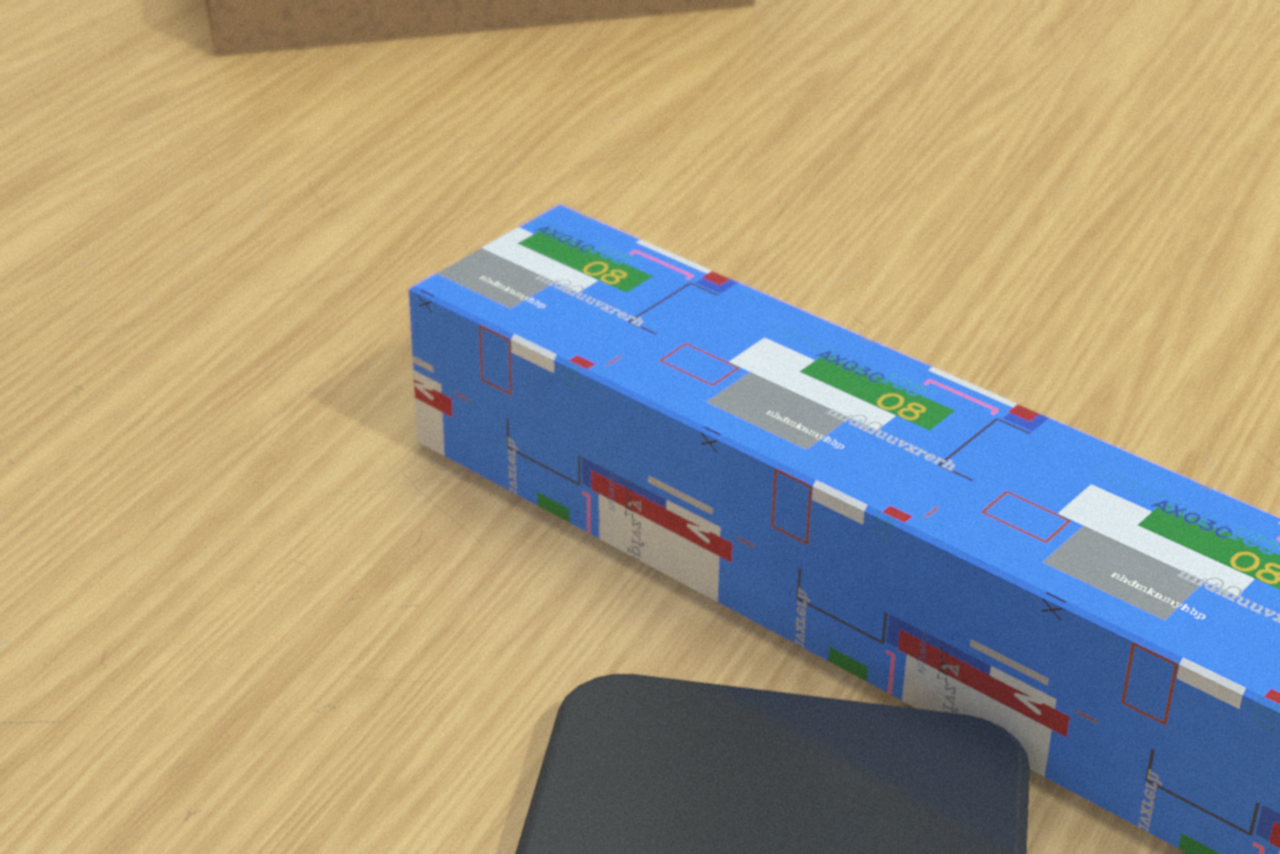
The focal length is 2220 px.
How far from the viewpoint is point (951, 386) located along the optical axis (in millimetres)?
386

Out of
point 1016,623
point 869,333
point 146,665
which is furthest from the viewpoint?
point 869,333

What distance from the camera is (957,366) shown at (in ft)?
1.500

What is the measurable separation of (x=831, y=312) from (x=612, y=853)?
17.2cm

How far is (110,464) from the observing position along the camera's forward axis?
427 mm

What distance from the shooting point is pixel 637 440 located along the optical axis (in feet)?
1.273

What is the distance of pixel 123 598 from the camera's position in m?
0.394

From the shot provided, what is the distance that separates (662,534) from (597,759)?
0.057 metres

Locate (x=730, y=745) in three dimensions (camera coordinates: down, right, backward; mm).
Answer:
(51, 14, -353)

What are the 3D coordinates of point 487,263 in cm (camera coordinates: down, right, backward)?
(-3.1, -2.9, -41.9)

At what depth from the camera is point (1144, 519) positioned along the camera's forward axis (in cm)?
35.6

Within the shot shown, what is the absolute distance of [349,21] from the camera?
575mm

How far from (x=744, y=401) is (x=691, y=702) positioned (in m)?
0.054

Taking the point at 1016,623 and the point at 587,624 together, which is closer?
the point at 1016,623

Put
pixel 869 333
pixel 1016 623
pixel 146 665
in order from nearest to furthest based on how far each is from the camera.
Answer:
pixel 1016 623 < pixel 146 665 < pixel 869 333

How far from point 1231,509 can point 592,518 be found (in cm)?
11.5

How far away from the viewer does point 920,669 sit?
36.6cm

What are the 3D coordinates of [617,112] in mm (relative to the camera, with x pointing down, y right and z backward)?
(-78, -6, -549)

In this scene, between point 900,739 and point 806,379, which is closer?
point 900,739

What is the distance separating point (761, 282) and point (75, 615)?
0.169 m

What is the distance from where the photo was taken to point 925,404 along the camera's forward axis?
38.2 centimetres

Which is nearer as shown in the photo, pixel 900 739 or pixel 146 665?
pixel 900 739

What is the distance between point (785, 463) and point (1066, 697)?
0.195ft
